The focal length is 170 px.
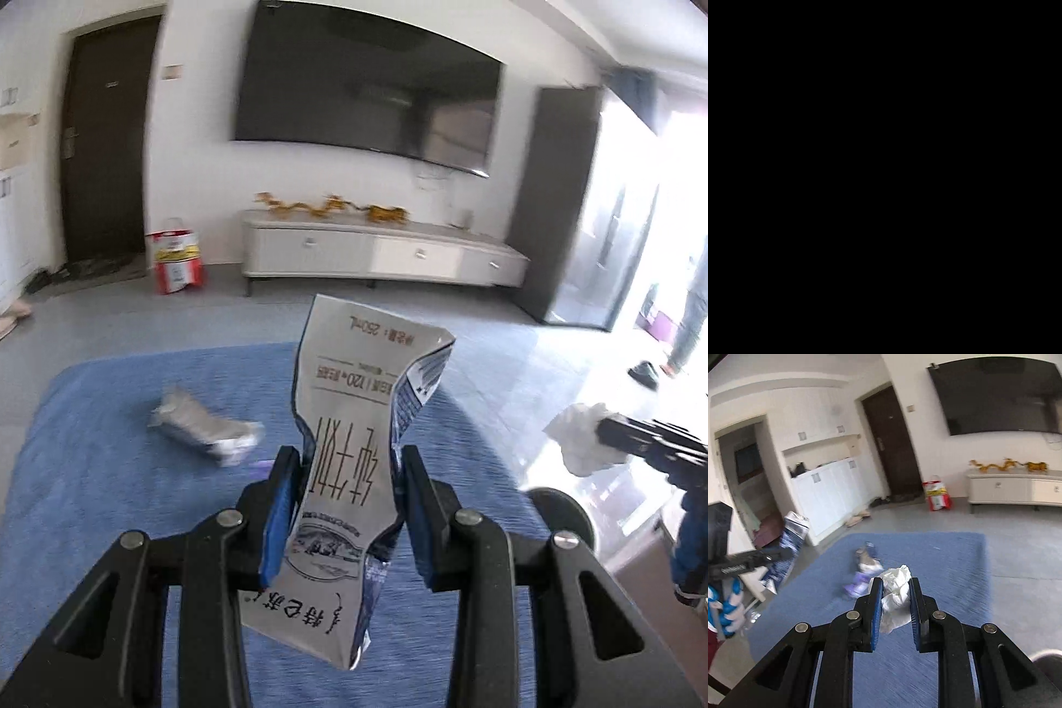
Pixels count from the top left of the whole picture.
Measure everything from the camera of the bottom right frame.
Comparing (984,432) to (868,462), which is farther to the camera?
(868,462)

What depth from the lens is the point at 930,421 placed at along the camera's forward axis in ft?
5.117

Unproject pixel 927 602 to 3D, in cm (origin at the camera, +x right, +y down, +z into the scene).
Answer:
(2.4, 4.1, 8.8)

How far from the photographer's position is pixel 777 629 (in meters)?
0.320

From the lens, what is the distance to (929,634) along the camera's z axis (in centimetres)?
6.5

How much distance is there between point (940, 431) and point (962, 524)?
3.471 feet

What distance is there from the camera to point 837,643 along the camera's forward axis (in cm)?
5.3

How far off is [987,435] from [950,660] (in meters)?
1.897

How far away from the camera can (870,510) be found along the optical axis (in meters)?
2.736

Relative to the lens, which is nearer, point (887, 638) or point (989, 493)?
point (887, 638)

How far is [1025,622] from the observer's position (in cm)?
46.6

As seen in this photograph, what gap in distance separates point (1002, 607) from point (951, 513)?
4.098 ft

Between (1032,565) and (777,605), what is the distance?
1.281 meters

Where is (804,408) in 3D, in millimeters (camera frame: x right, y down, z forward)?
(-1208, -1819, 1771)

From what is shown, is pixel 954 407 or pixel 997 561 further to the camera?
pixel 954 407

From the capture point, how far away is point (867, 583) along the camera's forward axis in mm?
382

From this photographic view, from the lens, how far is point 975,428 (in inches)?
50.64

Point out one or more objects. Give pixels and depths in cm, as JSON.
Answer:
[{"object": "purple wrapper", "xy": [857, 585], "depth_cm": 36.8}, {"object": "crumpled white tissue", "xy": [897, 593], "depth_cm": 10.2}]
